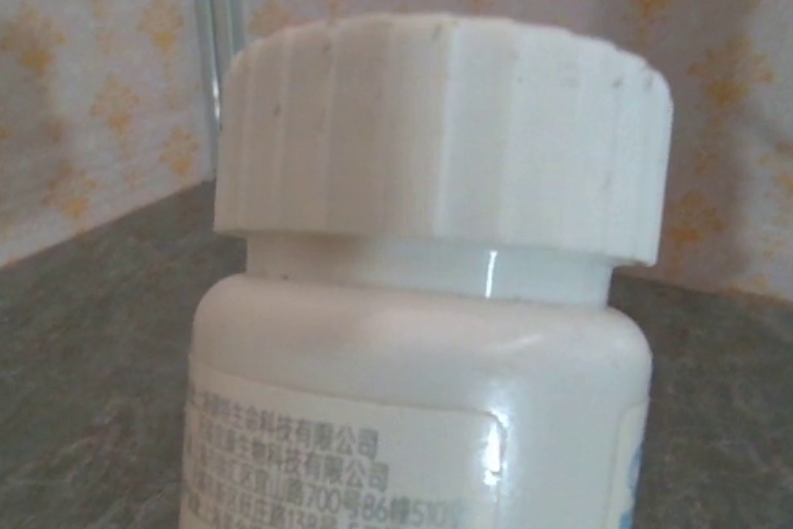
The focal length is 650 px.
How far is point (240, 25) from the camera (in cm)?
66.4
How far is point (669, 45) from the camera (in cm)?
50.8
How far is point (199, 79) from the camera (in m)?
0.682
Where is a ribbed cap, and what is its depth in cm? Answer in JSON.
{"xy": [443, 144], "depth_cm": 5.0}
